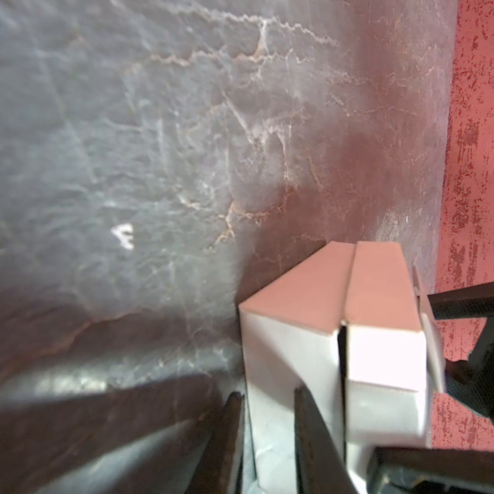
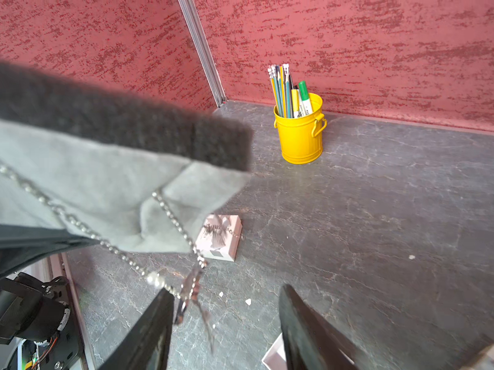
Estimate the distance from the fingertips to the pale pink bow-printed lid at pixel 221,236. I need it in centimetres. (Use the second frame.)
28.5 centimetres.
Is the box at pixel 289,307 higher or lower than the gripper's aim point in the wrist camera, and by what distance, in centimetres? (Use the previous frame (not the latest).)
Move 2.7 centimetres up.
